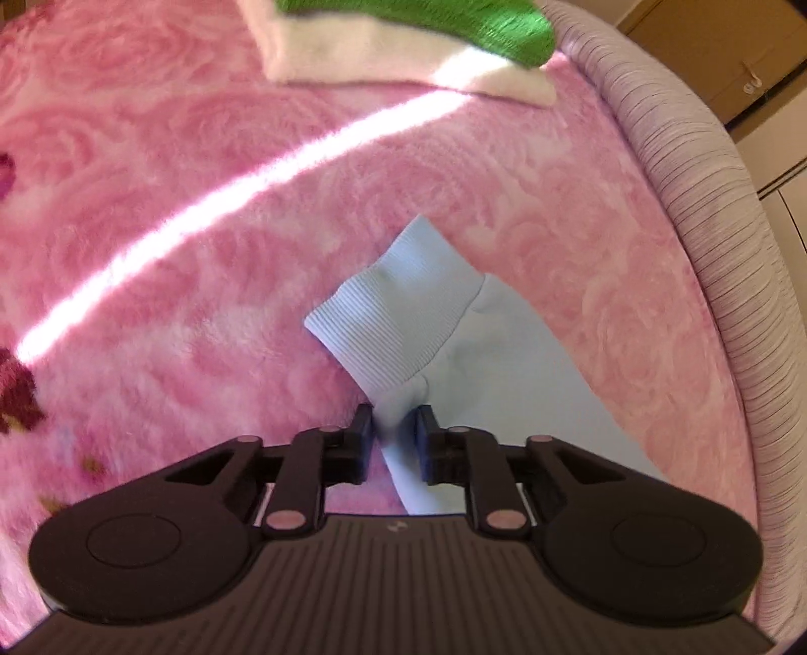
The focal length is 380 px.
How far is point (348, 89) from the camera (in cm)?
21.3
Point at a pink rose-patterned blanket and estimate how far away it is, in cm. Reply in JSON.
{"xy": [186, 205], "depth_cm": 14.8}
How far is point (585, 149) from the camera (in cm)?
34.6
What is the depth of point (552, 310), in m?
0.244
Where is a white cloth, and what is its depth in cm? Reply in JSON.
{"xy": [326, 49], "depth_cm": 19.0}
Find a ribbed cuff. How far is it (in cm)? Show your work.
Location: (391, 317)
Edges: (365, 269), (438, 350)
Span in the image = sqrt((438 - 365)^2 + (350 - 269)^2) = 109 px
Physical span: about 5.1 cm
Distance from the camera = focal length * physical span / span in the image = 380 * 5.1 / 109 = 17.8 cm
